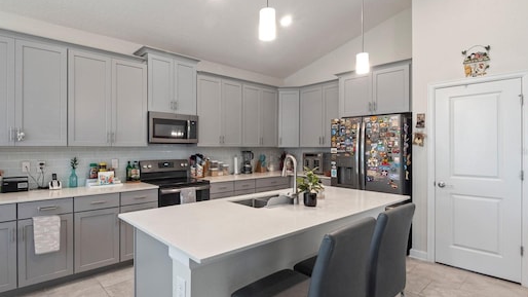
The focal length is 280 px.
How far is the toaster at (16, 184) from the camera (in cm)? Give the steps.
Opposite edges: (0, 185), (28, 183)
Real size ≈ 28.5 cm
Apparent size = √((28 − 0)² + (185 − 183)²) = 28 px
Depth = focal length × real size ÷ apparent size = 280 × 28.5 ÷ 28 = 285.0 cm
